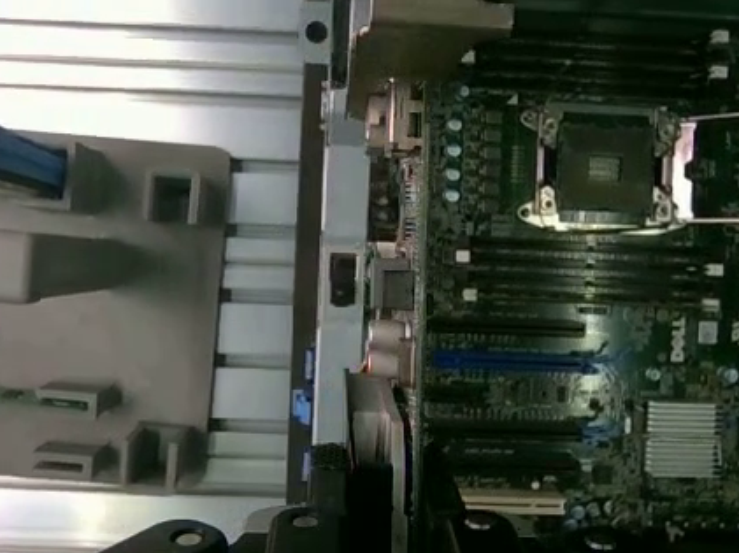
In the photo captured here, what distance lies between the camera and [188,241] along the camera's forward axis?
1.363 feet

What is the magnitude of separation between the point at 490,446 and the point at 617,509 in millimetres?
86

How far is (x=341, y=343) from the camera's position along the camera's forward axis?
0.257 meters

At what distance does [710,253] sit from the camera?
0.417 m

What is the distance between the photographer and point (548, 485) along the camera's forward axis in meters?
0.414

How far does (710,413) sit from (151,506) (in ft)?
1.122

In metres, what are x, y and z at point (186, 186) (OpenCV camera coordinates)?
(-0.104, -0.051, 0.388)

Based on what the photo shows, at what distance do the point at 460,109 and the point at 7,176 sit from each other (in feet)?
0.808

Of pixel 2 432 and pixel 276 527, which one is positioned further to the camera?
pixel 2 432

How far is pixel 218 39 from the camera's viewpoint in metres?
0.418

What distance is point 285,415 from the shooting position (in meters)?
0.425

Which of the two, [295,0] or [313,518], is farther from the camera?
[295,0]

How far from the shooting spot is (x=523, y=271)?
410 millimetres

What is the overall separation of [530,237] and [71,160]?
0.265m

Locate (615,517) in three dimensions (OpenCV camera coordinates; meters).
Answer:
(0.147, 0.144, 0.419)

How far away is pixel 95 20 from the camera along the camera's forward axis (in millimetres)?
415

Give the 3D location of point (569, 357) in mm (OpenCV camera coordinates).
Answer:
(118, 48, 413)

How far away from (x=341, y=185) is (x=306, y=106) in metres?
0.165

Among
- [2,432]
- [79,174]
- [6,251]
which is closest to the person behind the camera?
[6,251]

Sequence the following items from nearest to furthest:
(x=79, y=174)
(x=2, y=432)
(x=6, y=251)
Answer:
(x=6, y=251) → (x=79, y=174) → (x=2, y=432)

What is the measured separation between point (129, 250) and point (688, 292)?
1.105 feet

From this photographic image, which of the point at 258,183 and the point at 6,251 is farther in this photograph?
the point at 258,183

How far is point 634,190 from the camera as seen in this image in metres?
0.413
